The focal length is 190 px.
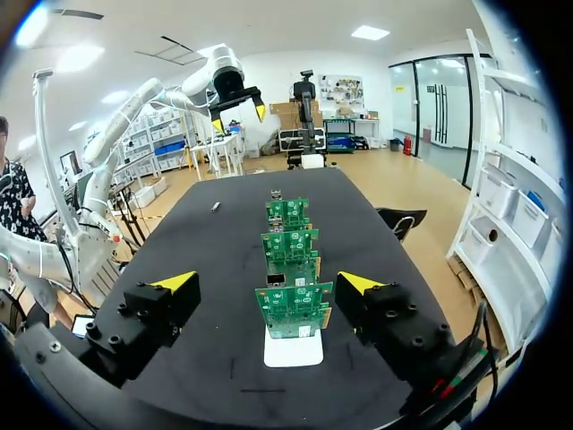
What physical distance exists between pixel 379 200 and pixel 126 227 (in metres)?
3.314

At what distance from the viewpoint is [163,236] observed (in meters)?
0.493

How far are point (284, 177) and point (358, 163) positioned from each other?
9.414 ft

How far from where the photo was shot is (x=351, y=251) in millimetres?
366

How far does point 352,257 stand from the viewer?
1.148 ft

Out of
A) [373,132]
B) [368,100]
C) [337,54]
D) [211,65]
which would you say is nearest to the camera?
[211,65]

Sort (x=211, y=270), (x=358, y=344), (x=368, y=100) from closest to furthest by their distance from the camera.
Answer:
1. (x=358, y=344)
2. (x=211, y=270)
3. (x=368, y=100)

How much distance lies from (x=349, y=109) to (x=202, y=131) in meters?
3.509

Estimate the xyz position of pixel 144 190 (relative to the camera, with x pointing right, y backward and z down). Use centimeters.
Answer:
(-231.5, -277.4, -33.2)

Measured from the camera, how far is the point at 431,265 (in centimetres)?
104.5

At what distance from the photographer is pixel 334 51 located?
308.6 cm

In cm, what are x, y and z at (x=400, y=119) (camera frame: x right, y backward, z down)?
(316.9, -360.4, -226.0)

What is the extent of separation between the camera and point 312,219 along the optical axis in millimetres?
486

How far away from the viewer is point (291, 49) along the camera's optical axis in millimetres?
3134

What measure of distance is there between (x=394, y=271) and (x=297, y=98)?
2.540 metres

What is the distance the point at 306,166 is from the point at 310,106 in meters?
0.891

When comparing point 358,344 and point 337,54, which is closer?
point 358,344

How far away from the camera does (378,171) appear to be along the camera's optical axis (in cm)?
269.9

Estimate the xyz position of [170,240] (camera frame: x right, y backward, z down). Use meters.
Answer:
(-0.293, -0.469, 0.088)

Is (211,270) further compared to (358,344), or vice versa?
(211,270)

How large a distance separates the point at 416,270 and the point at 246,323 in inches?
12.84

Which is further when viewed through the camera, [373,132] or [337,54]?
[373,132]

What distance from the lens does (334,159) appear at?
3.391 meters
